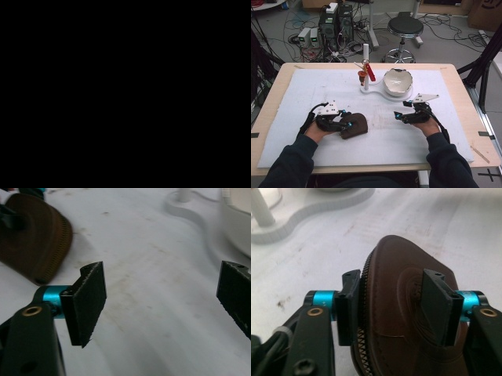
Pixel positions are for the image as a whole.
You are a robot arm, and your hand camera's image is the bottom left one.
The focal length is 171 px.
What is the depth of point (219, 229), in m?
0.21
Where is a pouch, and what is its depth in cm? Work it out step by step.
Pixel: (29, 235)
Edges: (12, 267), (51, 206)
Apparent span = sqrt((51 - 12)**2 + (267 - 206)**2) = 72 px
Actual span ~ 8.3 cm
Depth = focal length * actual span / apparent span = 171 * 8.3 / 72 = 19.7 cm
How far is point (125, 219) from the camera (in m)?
0.26
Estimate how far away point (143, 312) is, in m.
0.16
